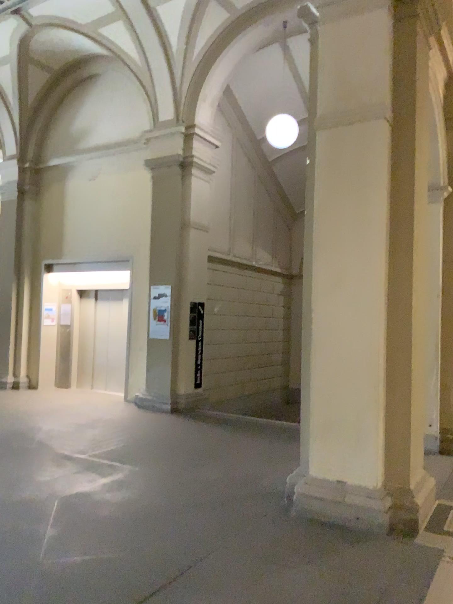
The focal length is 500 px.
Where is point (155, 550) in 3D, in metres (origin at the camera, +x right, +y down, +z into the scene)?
(-0.46, 1.62, 3.26)

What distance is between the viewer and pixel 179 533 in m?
3.52

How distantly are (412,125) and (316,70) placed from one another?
3.13 feet

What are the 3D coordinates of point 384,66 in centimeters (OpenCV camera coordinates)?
(124, -184, 395)

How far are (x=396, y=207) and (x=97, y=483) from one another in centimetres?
347

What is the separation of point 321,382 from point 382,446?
663 millimetres

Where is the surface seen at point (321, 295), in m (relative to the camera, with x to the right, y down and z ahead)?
(0.76, -0.04, 4.09)

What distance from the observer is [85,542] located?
332cm

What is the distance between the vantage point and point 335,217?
4055 millimetres

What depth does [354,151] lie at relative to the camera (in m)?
3.99

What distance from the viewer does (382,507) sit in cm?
376

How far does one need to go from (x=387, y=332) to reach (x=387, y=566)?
1.62 meters

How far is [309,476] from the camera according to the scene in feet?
13.3

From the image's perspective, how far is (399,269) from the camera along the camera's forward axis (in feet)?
12.9

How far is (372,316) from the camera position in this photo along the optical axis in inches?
151

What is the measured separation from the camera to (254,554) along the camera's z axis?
10.7 feet

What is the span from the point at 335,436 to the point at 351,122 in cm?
249
